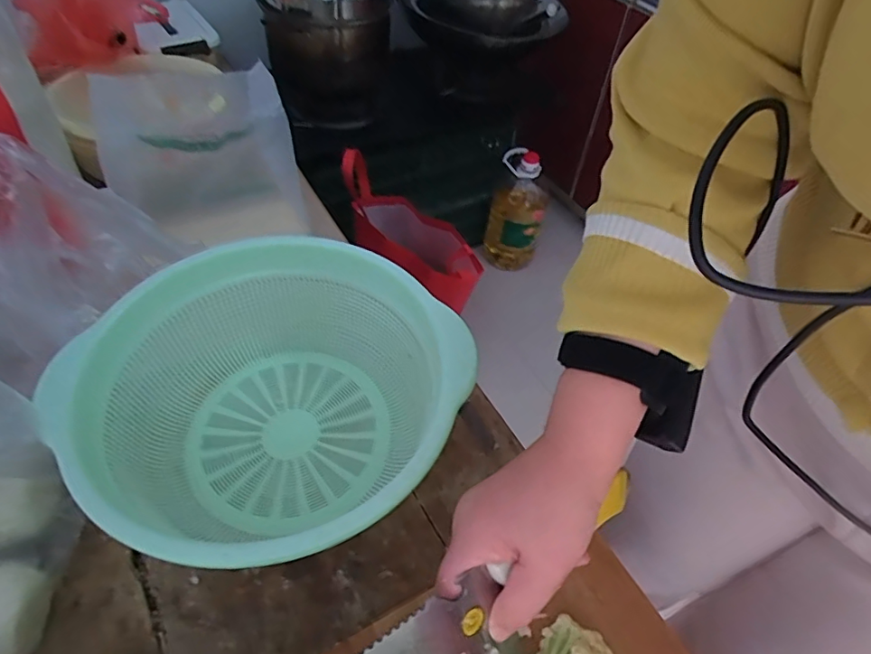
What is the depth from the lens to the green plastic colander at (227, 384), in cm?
44.1
